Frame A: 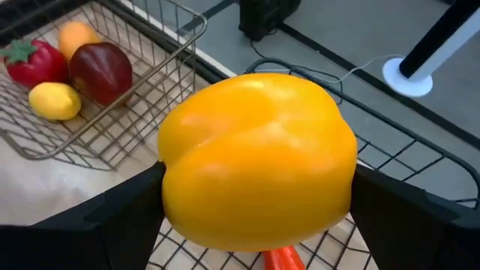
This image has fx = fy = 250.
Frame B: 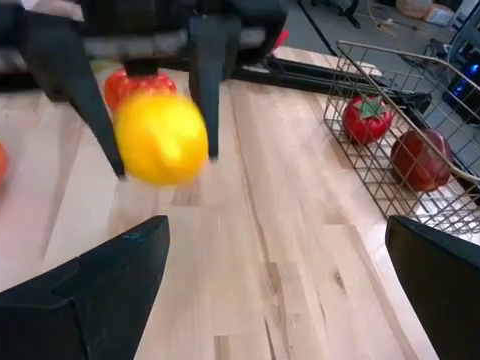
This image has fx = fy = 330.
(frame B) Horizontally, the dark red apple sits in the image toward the right.
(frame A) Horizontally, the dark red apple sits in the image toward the left.
